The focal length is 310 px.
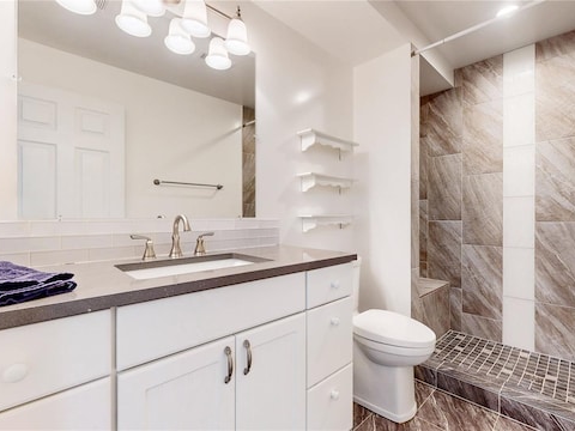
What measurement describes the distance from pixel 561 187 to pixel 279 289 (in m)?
2.26

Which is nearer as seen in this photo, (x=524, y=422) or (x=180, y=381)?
(x=180, y=381)

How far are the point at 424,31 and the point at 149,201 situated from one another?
7.23 ft

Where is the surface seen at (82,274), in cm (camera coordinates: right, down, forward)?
(-61, 18, 99)

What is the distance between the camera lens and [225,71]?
166 centimetres

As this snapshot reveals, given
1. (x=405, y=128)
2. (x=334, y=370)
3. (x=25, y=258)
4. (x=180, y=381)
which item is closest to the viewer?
(x=180, y=381)

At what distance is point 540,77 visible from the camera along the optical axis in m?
2.18

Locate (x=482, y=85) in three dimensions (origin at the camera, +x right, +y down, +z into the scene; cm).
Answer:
(166, -110, 249)

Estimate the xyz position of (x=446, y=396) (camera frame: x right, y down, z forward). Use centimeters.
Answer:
(98, 111, 181)

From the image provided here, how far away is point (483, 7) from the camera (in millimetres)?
1906

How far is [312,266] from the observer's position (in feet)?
4.05

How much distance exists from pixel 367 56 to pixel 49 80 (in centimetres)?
192

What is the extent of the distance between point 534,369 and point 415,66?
2.21m

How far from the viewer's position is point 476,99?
252 cm

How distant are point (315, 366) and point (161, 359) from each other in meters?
0.66

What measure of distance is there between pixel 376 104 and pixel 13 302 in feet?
7.34

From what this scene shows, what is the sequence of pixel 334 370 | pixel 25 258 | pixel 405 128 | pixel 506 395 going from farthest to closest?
pixel 405 128, pixel 506 395, pixel 334 370, pixel 25 258

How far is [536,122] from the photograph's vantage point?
2.19m

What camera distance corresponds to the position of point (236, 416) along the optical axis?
100 centimetres

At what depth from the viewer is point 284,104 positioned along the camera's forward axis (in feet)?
6.26

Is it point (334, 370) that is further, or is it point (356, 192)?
point (356, 192)

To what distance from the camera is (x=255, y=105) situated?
5.80 feet

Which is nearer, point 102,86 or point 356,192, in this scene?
point 102,86
